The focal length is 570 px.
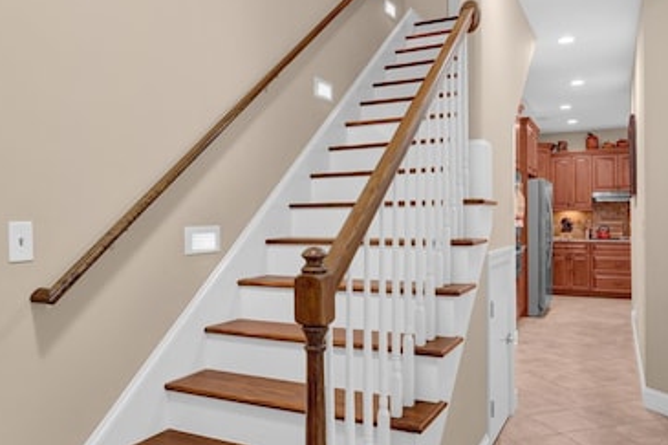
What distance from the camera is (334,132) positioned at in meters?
3.41

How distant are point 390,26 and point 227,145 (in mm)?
2226

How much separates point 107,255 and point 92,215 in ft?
0.49

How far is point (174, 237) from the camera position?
2250 millimetres

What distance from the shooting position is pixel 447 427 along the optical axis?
2.23 metres

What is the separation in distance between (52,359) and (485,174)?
1.96 m

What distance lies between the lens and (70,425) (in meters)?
1.82

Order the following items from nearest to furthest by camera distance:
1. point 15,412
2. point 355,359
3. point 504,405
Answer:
point 15,412 < point 355,359 < point 504,405

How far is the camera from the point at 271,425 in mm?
1954

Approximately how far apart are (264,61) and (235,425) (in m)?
1.71

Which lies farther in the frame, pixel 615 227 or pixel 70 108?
pixel 615 227

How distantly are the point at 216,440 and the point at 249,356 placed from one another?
0.35 meters

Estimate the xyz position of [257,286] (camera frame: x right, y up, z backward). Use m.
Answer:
(-0.34, -0.28, -2.51)

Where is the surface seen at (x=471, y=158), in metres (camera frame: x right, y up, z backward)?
(0.65, 0.30, -2.70)

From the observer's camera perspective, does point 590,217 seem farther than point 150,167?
Yes

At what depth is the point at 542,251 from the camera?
26.6 ft

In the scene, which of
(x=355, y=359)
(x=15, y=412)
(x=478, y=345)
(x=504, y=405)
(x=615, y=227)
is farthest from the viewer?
(x=615, y=227)

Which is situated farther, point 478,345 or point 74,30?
point 478,345

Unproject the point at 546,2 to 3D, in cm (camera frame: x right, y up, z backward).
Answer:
(192, 199, -515)

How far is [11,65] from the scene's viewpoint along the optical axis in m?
1.67

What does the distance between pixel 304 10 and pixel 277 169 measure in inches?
37.2

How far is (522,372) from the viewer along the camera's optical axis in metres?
5.10

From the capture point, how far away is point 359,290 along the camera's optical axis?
2176 mm
